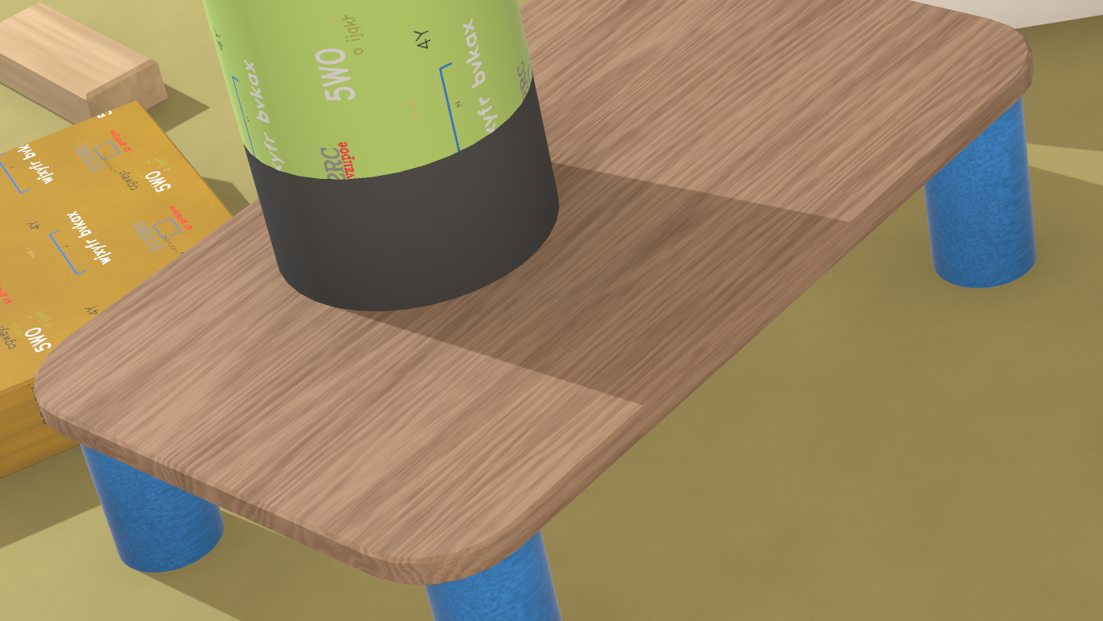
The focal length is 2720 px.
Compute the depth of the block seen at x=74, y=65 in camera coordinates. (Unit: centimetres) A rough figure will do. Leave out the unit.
92

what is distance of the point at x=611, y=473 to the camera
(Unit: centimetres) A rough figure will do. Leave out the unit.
72

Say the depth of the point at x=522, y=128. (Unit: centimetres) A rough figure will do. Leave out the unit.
68

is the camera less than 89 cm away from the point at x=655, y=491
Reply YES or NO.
YES

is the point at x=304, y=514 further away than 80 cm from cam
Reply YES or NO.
NO

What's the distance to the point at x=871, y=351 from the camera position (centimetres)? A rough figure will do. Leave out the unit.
74

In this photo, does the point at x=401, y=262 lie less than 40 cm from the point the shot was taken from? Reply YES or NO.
NO

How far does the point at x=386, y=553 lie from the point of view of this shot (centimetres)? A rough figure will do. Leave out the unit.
61

